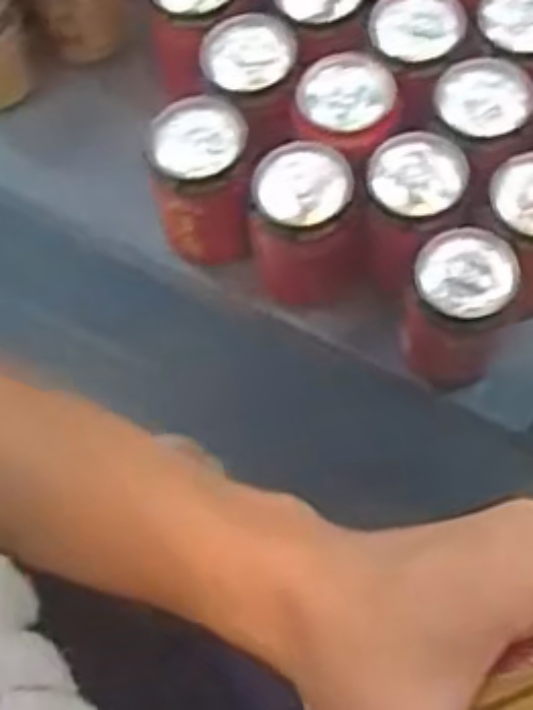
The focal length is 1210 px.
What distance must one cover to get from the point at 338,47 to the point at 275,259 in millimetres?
137

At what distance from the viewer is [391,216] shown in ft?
2.294

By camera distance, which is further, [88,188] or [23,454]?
[88,188]

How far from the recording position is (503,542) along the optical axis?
0.356 metres

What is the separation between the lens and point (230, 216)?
727mm

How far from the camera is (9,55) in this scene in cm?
89.7

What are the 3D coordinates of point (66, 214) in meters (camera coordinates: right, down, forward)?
(-0.136, -0.096, 0.826)

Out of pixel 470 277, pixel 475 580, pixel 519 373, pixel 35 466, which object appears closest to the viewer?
pixel 475 580

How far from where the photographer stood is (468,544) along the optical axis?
363mm

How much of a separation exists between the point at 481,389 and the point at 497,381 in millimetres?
12

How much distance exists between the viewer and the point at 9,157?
2.645 ft

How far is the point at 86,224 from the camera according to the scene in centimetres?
82.3

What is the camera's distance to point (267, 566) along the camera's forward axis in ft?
1.255

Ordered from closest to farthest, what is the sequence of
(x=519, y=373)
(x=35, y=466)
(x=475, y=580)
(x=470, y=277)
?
1. (x=475, y=580)
2. (x=35, y=466)
3. (x=470, y=277)
4. (x=519, y=373)

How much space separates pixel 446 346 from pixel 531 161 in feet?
0.461

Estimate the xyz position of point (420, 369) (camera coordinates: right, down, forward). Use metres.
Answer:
(0.100, 0.009, 0.779)

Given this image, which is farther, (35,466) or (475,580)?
(35,466)

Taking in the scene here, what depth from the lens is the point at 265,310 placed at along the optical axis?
79.9 centimetres

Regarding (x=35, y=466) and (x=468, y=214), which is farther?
(x=468, y=214)

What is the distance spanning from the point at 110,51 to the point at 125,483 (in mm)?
498

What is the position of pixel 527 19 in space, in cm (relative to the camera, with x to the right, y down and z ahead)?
(16.4, -21.0, 73.7)

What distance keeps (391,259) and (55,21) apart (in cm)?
27.1

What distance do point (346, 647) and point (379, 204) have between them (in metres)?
0.385
